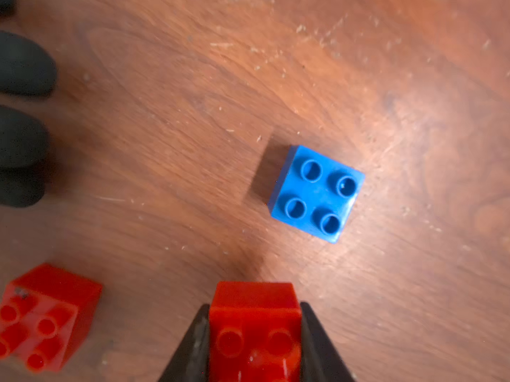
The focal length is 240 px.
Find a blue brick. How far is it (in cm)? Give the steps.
Location: (318, 195)
Edge pixels: (299, 228), (329, 158)
Size in the image = √((329 - 299)² + (228 - 158)²) = 76 px
True size ≈ 3.2 cm
Depth = focal length × true size / size in the image = 240 × 3.2 / 76 = 10.1 cm
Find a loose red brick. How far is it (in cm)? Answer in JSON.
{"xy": [41, 318], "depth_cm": 10.4}
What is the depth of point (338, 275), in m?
0.130
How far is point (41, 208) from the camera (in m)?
0.120
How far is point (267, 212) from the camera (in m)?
0.124
